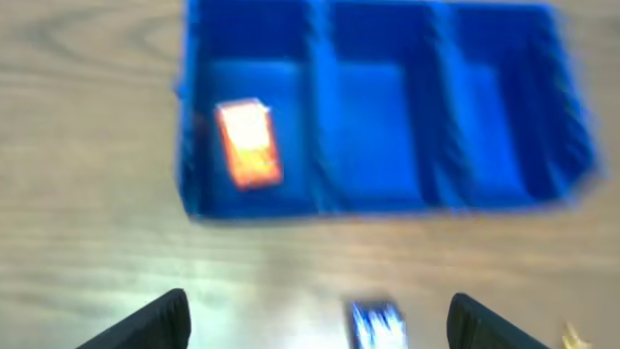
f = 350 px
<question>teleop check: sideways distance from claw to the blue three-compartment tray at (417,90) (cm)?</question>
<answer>7.8 cm right.</answer>
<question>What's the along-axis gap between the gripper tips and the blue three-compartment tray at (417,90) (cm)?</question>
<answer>25.5 cm.</answer>
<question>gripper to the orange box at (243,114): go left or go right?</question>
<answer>Left.</answer>
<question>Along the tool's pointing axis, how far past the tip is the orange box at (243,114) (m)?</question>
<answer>0.189 m.</answer>
